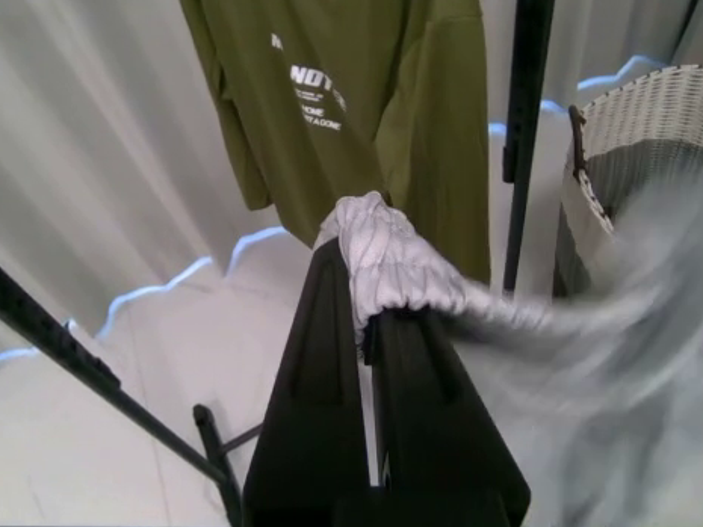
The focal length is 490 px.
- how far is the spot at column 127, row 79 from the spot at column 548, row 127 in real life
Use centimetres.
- 123.9cm
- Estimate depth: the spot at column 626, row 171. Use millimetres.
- 1091mm
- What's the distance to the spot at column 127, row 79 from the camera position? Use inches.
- 40.2in
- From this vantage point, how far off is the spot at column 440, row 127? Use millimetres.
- 408mm
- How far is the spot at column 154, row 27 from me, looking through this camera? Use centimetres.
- 99.0cm
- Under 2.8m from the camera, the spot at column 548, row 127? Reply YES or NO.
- YES
